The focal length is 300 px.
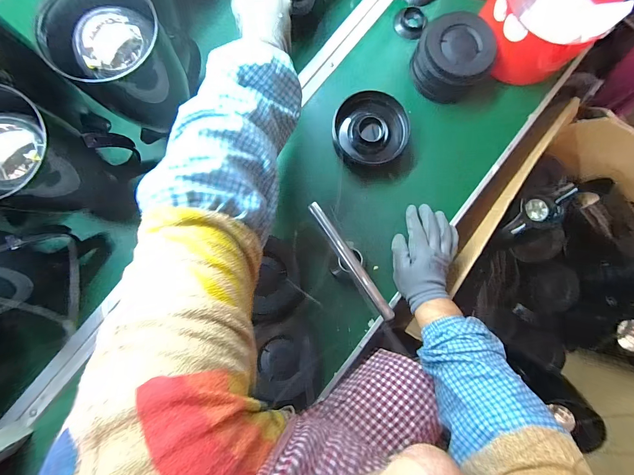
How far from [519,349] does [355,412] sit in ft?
1.94

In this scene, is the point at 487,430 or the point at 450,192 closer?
the point at 487,430

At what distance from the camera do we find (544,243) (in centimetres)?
75.9

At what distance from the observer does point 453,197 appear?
0.51 m

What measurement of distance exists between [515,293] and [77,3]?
100.8cm

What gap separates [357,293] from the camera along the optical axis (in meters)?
0.49

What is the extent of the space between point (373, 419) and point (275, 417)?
9.37 inches

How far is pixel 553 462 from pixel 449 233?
297 millimetres

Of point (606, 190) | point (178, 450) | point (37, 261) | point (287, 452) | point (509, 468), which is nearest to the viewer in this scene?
point (178, 450)

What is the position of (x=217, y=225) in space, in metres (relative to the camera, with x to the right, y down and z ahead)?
(-0.084, -0.010, 0.253)

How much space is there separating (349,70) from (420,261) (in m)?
0.36

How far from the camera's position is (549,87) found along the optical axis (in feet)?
1.76

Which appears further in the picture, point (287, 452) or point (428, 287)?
point (428, 287)

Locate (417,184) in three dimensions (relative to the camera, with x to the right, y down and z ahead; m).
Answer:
(0.173, -0.091, 0.511)

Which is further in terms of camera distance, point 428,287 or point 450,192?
point 450,192

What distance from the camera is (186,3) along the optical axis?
470mm

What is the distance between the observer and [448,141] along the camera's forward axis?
0.53m

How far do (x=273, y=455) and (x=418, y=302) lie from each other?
12.56 inches

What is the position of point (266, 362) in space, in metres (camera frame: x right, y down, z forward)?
(-0.075, 0.183, 0.435)

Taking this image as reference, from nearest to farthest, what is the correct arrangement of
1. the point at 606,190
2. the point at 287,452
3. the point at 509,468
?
the point at 287,452 → the point at 509,468 → the point at 606,190

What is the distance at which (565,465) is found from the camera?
0.27 metres

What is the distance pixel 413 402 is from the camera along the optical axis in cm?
42.7

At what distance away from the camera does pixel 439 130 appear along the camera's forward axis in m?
0.53
